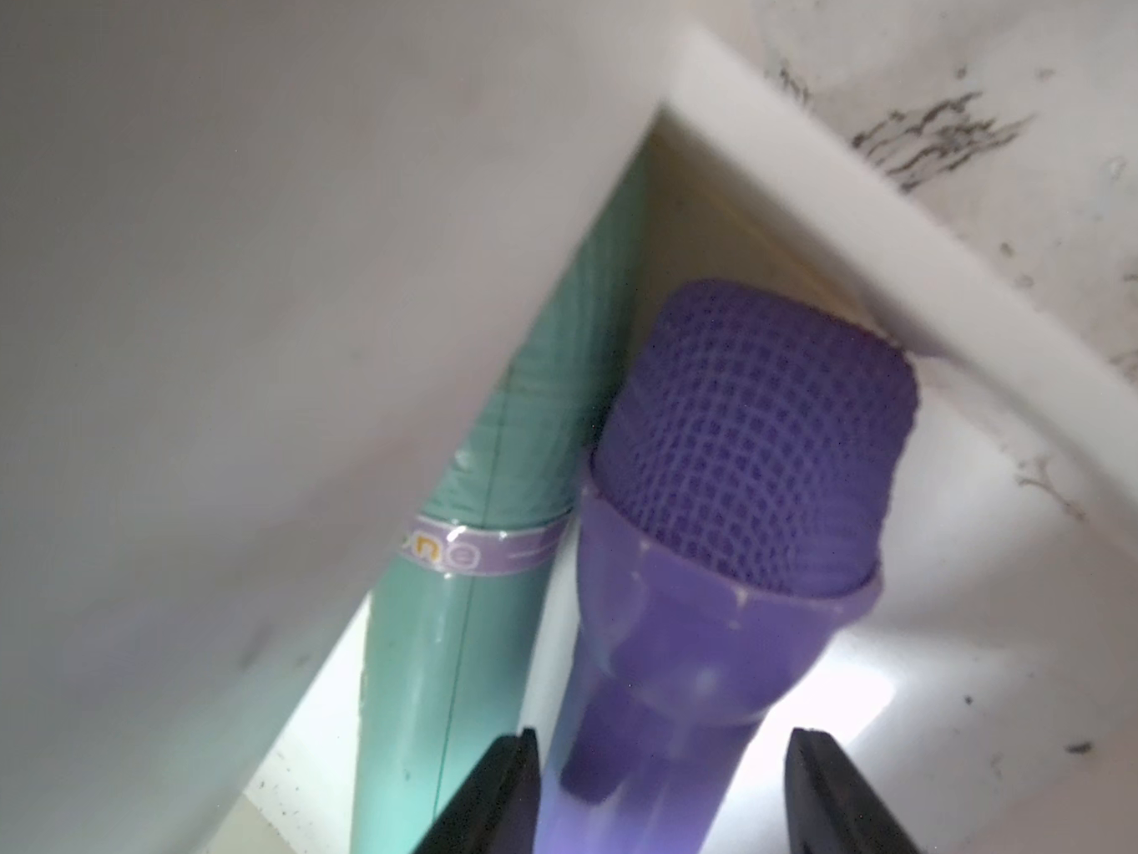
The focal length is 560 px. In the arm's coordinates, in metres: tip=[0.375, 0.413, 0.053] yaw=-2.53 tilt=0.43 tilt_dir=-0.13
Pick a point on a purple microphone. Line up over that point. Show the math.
Purple microphone: at (740, 475)
Where the gripper would land: (650, 773)
Error right in the picture ≈ 0.015 m
Error up in the picture ≈ 0.051 m
Picture right, in the arm's axes = (cos(yaw), sin(yaw)) = (cos(-2.53), sin(-2.53)) = (-0.819, -0.574)
Picture up, in the arm's axes = (-sin(yaw), cos(yaw)) = (0.574, -0.819)
Move = error right * picture right + error up * picture up = 0.015 * (-0.819, -0.574) + 0.051 * (0.574, -0.819) = (0.017, -0.050) m
Goal = tip + move = (0.375, 0.413) + (0.017, -0.050) = (0.392, 0.363) m
Distance to move = sqrt(0.017^2 + (-0.050)^2) = 0.053 m
Lined up to begin with (within 0.02 m)? 0.053 >= 0.02, so no
